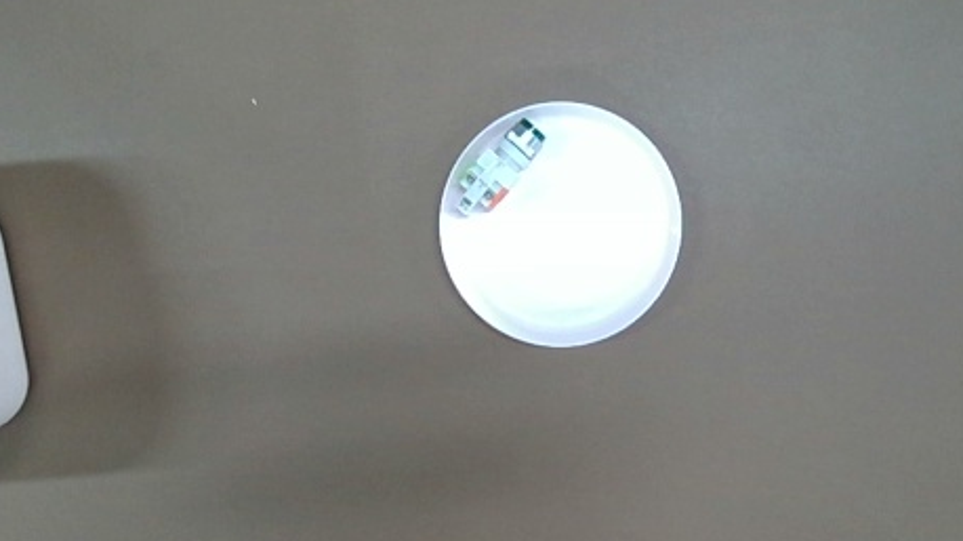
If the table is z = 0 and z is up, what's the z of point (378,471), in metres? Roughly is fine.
Its height is 0.00 meters.

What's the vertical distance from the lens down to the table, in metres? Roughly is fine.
The camera is at 0.64 meters.

